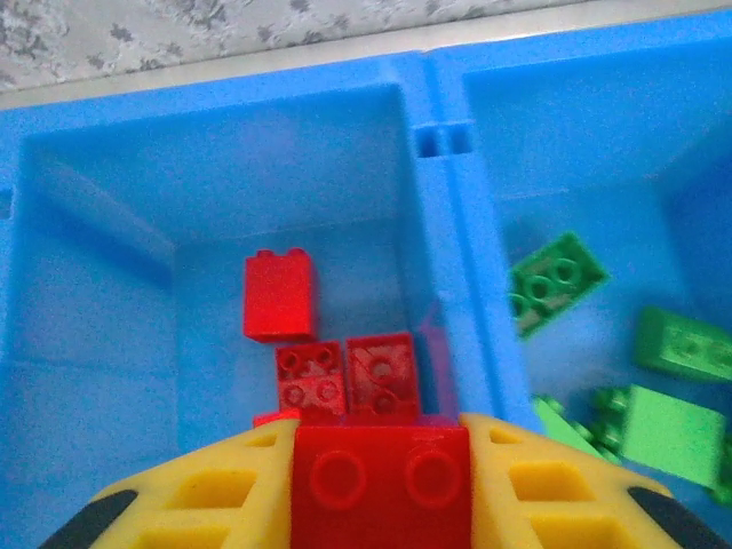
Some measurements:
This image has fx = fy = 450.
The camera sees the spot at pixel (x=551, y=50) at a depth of 0.153 m.
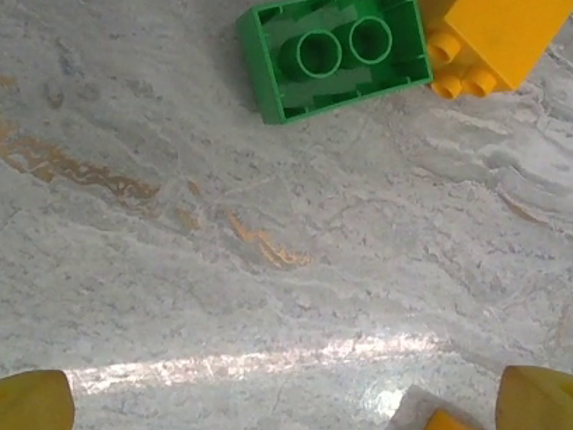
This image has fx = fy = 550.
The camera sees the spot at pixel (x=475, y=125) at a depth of 0.192 m.
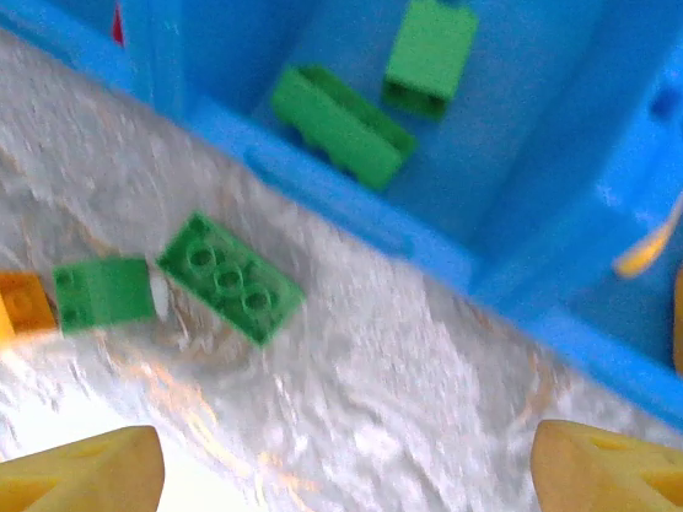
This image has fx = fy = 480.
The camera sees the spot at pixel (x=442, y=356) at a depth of 0.235 m.
